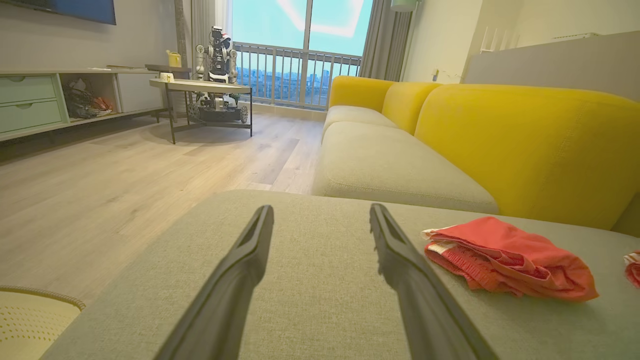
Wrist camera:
Check whether the distance from the camera to pixel <453, 134> is below 300 cm. Return a boolean.
True
What is the distance between the camera and pixel <84, 218>? [cm] Reply in plain English.
96.5 cm, roughly.
Measure pixel <336, 153> to pixel <483, 290>, straight line. [cm] Reply in plain English.
They're about 72.4 cm apart.
So how far away from us is pixel <168, 181> in this picture? [cm] Reply in plain English.
The camera is 134.5 cm from pixel <168, 181>.
Estimate how far pixel <84, 218> lies from pixel <168, 181> in the physical scene. [cm] Reply in plain English.
They're about 43.2 cm apart.
